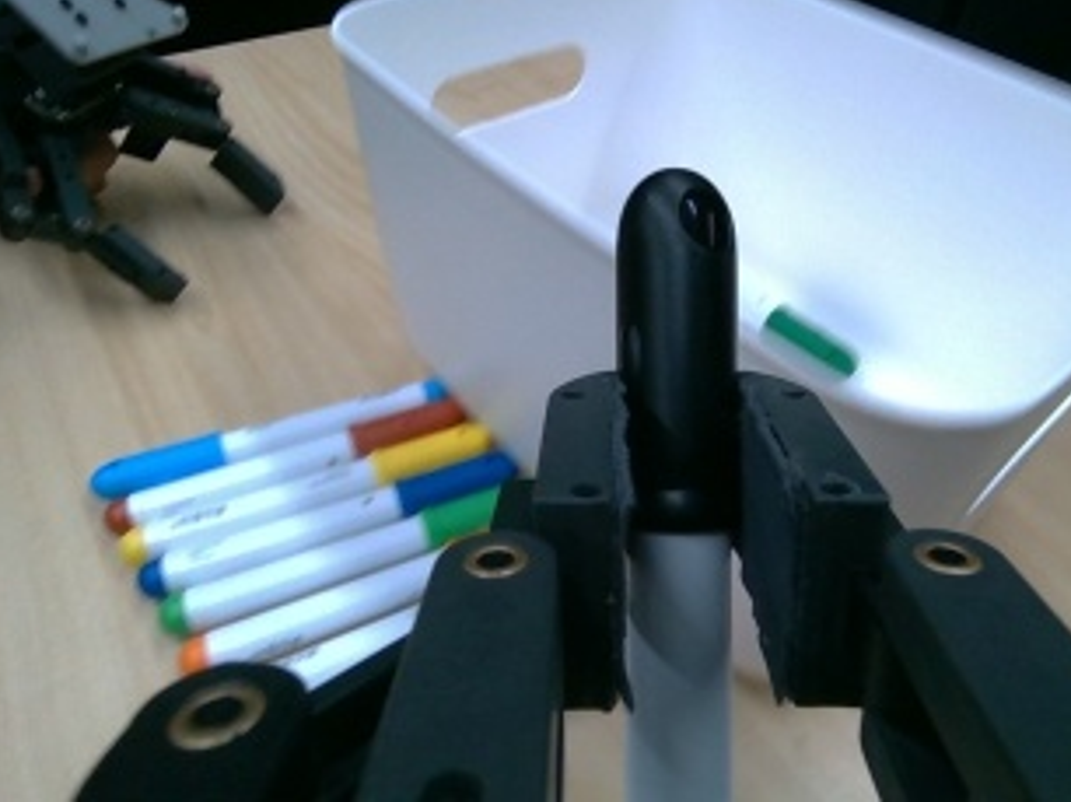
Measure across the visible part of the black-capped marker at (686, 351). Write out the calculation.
Physical size ≈ 1.5 cm
Edges: (621, 352), (732, 351)
Apparent size = √((732 − 621)² + (352 − 351)²) = 111 px
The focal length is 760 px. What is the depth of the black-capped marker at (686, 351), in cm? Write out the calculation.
Depth = focal length × physical size ÷ apparent size = 760 × 1.5 ÷ 111 = 10.3 cm
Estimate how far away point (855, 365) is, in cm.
35.3
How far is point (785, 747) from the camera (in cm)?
24.5
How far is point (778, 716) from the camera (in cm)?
25.2
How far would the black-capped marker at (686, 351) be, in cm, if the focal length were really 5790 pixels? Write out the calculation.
Depth = focal length × physical size ÷ apparent size = 5790 × 1.5 ÷ 111 = 78.2 cm
